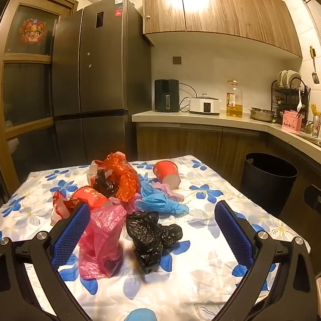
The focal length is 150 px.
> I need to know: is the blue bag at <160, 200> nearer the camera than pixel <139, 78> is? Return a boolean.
true
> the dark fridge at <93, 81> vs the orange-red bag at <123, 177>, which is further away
the dark fridge
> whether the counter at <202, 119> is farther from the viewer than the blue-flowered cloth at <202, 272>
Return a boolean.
true
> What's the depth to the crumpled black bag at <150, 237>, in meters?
approx. 0.205 m
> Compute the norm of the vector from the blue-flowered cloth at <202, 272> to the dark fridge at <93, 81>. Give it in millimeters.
approx. 1122 mm
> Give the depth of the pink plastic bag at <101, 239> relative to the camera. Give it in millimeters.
approx. 165 mm
